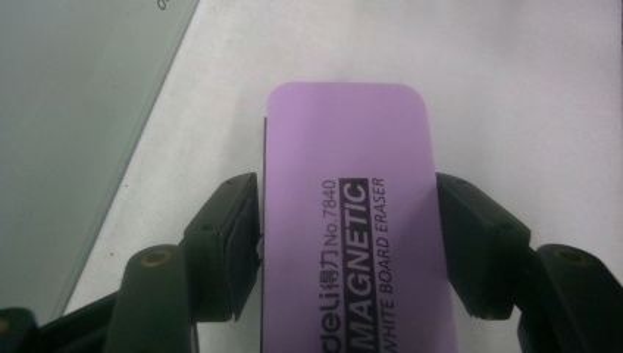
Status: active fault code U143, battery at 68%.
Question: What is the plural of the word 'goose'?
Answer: Geese.

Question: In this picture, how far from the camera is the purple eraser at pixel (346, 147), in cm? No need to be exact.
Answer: 8 centimeters

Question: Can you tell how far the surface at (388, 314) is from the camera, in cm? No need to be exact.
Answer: 7 centimeters

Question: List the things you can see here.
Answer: A purple whiteboard eraser, two dark gripper fingers, a pale surface and a grey-green panel.

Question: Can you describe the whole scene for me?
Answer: A dark two-fingered gripper is around a purple magnetic whiteboard eraser with printed lettering on it. Behind it is a pale, plain surface, with a flat grey-green panel on the left.

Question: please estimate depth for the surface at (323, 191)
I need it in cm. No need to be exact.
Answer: 8 centimeters

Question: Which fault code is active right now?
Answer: U143.

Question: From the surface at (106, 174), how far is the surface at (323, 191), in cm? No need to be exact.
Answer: 8 centimeters

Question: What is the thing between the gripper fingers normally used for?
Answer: Wiping whiteboards clean.

